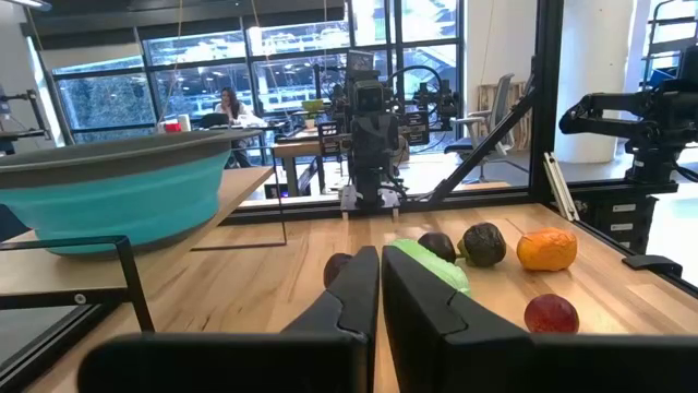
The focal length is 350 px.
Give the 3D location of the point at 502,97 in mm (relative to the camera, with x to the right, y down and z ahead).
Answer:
(1397, -949, 3257)

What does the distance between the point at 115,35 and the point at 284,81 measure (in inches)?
89.23

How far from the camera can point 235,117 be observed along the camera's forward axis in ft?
14.62

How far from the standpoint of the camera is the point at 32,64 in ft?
14.62

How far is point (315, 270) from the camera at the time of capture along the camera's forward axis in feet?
1.81

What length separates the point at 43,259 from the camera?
28.3cm

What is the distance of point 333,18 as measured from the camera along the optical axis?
4.41m

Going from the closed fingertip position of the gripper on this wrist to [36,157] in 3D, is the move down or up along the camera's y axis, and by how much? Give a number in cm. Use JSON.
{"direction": "up", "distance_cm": 5.9}

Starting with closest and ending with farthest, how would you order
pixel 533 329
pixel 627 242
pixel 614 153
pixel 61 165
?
pixel 61 165 < pixel 533 329 < pixel 627 242 < pixel 614 153

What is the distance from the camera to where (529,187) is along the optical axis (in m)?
0.76

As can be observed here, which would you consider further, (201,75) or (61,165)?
(201,75)

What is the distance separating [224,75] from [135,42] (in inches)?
48.10

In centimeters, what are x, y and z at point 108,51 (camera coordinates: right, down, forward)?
(-317.5, -194.0, 457.2)

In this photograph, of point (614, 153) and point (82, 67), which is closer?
point (614, 153)

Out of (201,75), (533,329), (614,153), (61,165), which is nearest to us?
(61,165)

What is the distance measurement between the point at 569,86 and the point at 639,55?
3.265ft

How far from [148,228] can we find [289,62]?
4674 mm

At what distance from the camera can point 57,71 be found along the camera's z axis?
4.62 m

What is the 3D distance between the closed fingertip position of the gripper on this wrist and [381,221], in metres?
0.63

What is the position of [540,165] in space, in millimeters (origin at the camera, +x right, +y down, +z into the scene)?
(394, -73, 732)

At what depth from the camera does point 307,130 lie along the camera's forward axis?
2495 mm

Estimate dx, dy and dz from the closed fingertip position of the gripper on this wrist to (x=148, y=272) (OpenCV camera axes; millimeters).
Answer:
(-156, 33, 143)

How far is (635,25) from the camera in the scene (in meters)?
3.97

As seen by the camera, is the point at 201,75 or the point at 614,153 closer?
the point at 614,153

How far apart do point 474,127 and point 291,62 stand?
2.50 m

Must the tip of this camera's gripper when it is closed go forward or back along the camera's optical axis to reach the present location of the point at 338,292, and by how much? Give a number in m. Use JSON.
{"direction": "back", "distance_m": 0.037}

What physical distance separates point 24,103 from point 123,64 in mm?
1196
